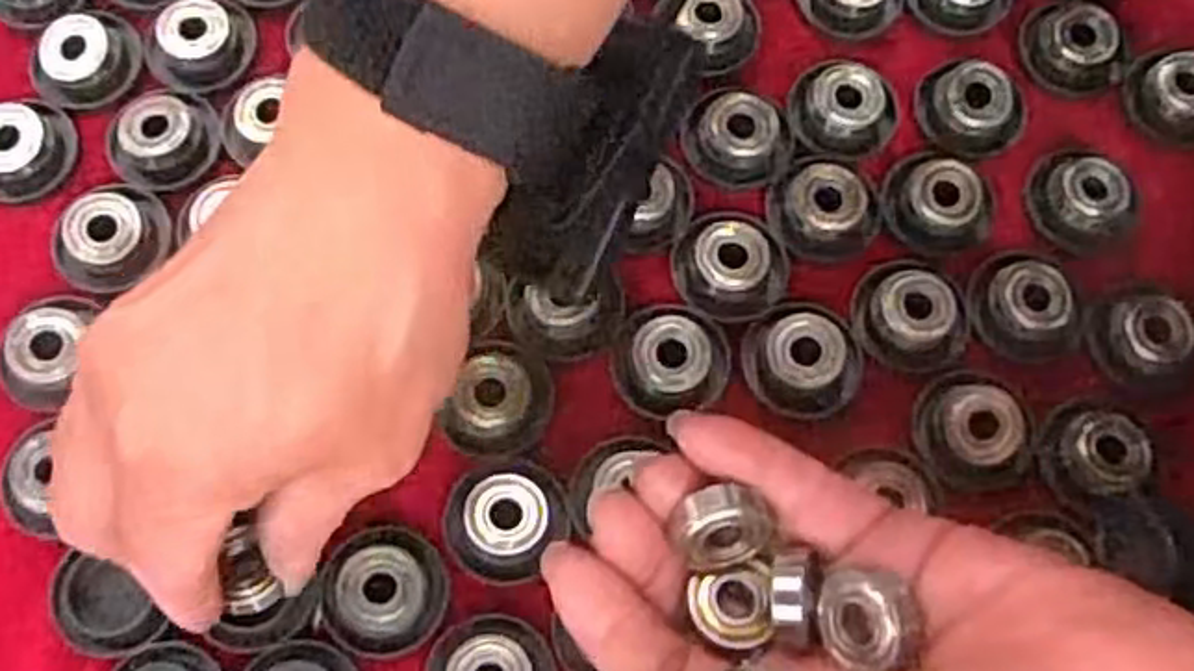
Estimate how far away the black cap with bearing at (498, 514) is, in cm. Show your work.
Edges: (501, 458), (501, 584)
True size ≈ 3.3 cm
Size in pixels = 584 - 458 = 126 px
Focal length ≈ 1140 px
Distance = focal length × true size / size in pixels = 1140 × 3.3 / 126 = 29.9 cm
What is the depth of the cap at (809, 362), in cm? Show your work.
Edges: (740, 359), (862, 359)
True size ≈ 3.4 cm
Size in pixels = 862 - 740 = 122 px
Distance = focal length × true size / size in pixels = 1140 × 3.4 / 122 = 31.8 cm
